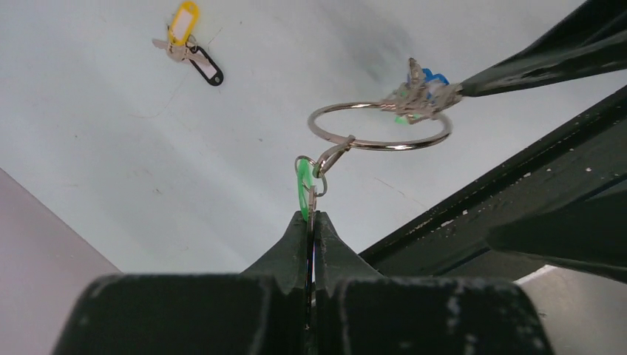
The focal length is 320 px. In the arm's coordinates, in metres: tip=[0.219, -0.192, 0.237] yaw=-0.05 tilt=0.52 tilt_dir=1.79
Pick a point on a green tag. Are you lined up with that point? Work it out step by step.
Green tag: at (303, 175)
Spot straight below the gripper: (345, 122)
Gap right in the image ≈ -0.001 m
Gap up in the image ≈ 0.027 m (as if seen from straight overhead; perspective puts the point's pixel below the landing spot)
Image right, in the arm's axes = (cos(yaw), sin(yaw)) = (cos(-0.05), sin(-0.05)) = (0.999, -0.050)
Image up, in the arm's axes = (-sin(yaw), cos(yaw)) = (0.050, 0.999)
Move = gap right × image right + gap up × image up = -0.001 × (0.999, -0.050) + 0.027 × (0.050, 0.999) = (0.000, 0.027) m
Target = tip + move = (0.219, -0.192) + (0.000, 0.027) = (0.219, -0.165) m
Distance to move = √(0.000² + 0.027²) = 0.027 m
Lined up (within 0.02 m)? 0.027 ≥ 0.02, so no
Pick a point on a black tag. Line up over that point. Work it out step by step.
Black tag: at (212, 74)
Spot straight below the gripper: (345, 122)
Gap right in the image ≈ -0.151 m
Gap up in the image ≈ 0.053 m
Image right, in the arm's axes = (cos(yaw), sin(yaw)) = (cos(-0.05), sin(-0.05)) = (0.999, -0.050)
Image up, in the arm's axes = (-sin(yaw), cos(yaw)) = (0.050, 0.999)
Move = gap right × image right + gap up × image up = -0.151 × (0.999, -0.050) + 0.053 × (0.050, 0.999) = (-0.148, 0.060) m
Target = tip + move = (0.219, -0.192) + (-0.148, 0.060) = (0.071, -0.132) m
Distance to move = √((-0.148)² + 0.060²) = 0.160 m
Already lined up (within 0.02 m)? 0.160 ≥ 0.02, so no
